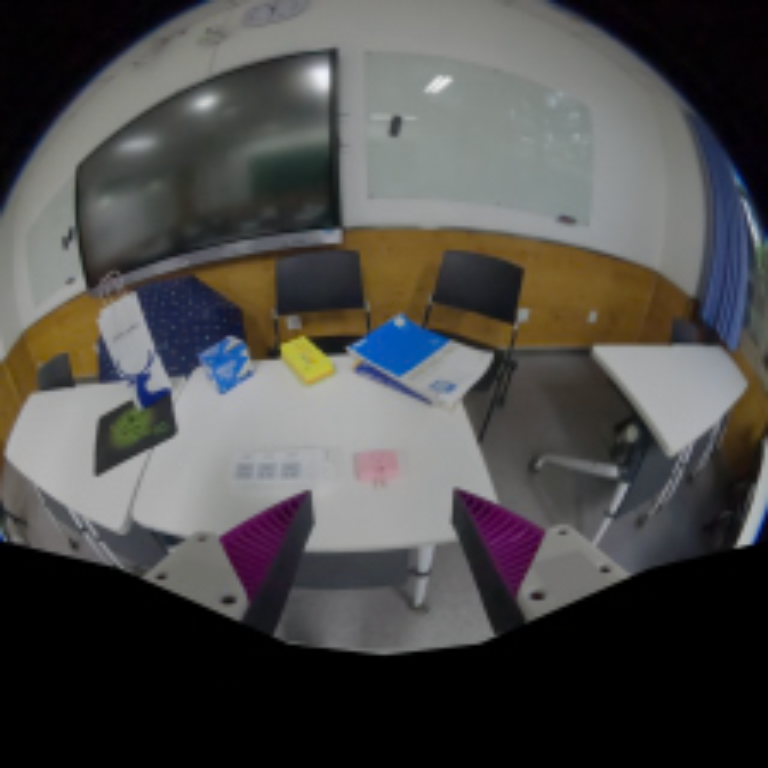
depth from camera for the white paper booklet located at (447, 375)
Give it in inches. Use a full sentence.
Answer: The white paper booklet located at (447, 375) appears at a camera distance of 26.7 in.
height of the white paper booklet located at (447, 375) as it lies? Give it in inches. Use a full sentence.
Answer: The white paper booklet located at (447, 375) rises 1.5 in from the table.
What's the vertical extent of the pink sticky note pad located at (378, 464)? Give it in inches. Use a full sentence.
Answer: In this pose, the height of the pink sticky note pad located at (378, 464) is 1.0 in.
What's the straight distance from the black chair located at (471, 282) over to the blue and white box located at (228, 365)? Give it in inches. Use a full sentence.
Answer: The blue and white box located at (228, 365) lies at a distance from the black chair located at (471, 282) of about 46.8 in.
